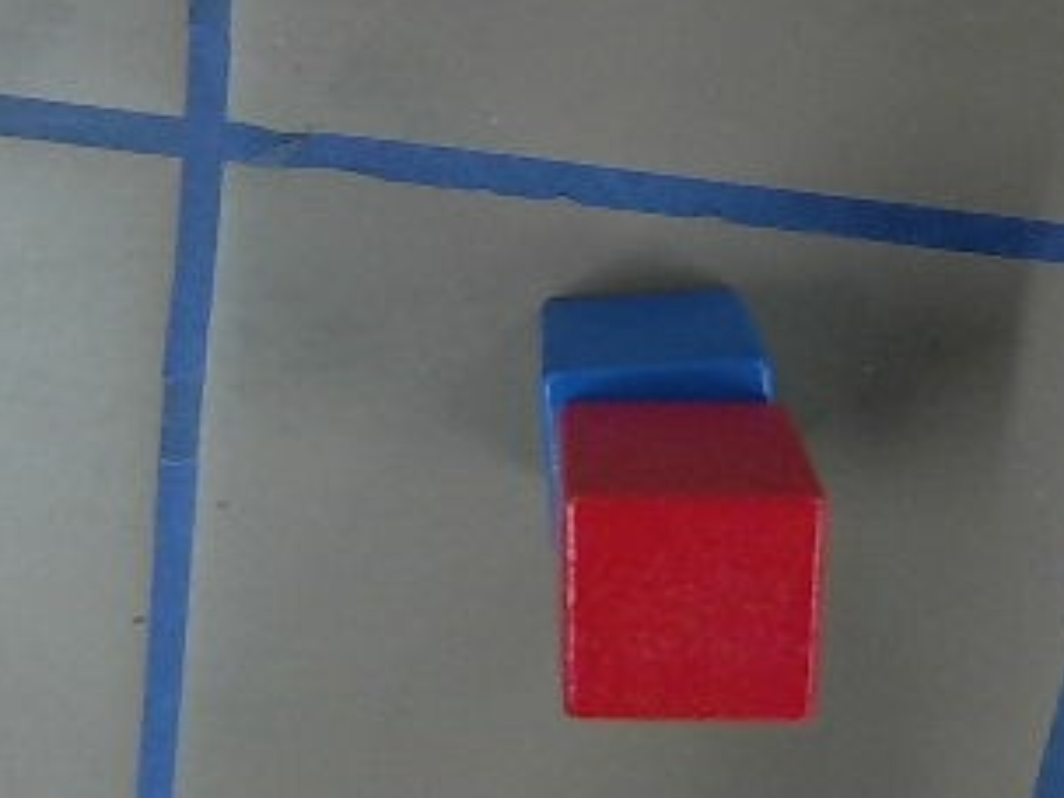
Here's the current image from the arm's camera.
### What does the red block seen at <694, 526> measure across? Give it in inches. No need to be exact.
2 inches

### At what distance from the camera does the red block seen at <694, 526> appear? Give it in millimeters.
304 millimeters

